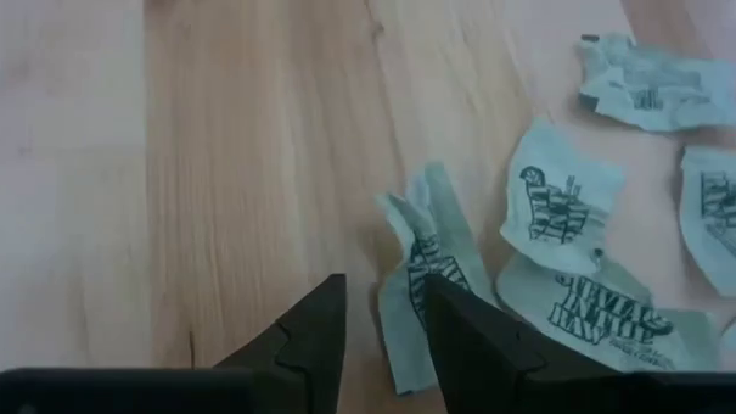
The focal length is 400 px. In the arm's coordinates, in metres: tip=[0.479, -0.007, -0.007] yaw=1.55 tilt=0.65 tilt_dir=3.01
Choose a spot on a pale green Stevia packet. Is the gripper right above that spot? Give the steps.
Pale green Stevia packet: at (664, 91)
Spot straight below the gripper: (382, 290)
Offset right in the picture ≈ 0.104 m
Offset up in the picture ≈ 0.071 m
Picture right, in the arm's axes = (cos(yaw), sin(yaw)) = (cos(1.55), sin(1.55)) = (0.021, 1.000)
Picture up, in the arm's axes = (-sin(yaw), cos(yaw)) = (-1.000, 0.021)
Move = offset right × picture right + offset up × picture up = 0.104 × (0.021, 1.000) + 0.071 × (-1.000, 0.021) = (-0.069, 0.105) m
Goal = tip + move = (0.479, -0.007) + (-0.069, 0.105) = (0.410, 0.098) m
Length of the move = √((-0.069)² + 0.105²) = 0.126 m
Lined up (within 0.02 m)? 0.126 ≥ 0.02, so no
